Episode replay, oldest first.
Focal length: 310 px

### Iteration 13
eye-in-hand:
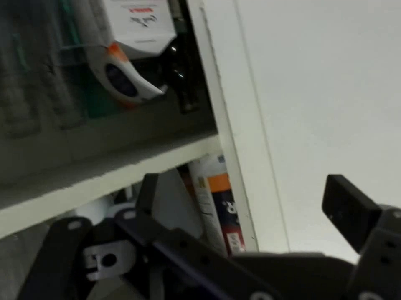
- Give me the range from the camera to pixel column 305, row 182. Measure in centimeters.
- 41.3 cm
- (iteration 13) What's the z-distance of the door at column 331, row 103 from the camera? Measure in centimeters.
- 36.4 cm
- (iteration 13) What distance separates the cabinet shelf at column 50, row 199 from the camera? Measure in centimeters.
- 26.6 cm

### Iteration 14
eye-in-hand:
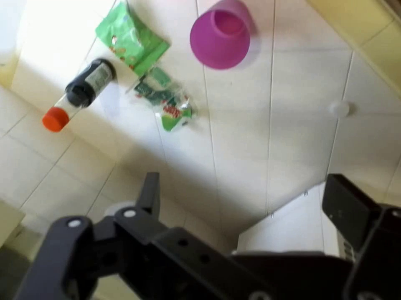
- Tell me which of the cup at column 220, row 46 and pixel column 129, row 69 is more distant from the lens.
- pixel column 129, row 69
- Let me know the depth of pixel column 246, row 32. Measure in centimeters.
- 39.1 cm
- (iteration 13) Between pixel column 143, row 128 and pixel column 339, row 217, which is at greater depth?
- pixel column 143, row 128
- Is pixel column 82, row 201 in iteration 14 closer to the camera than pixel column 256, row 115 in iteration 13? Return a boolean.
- false
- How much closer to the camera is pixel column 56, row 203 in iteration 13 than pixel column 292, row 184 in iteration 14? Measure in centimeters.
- 36.1 cm
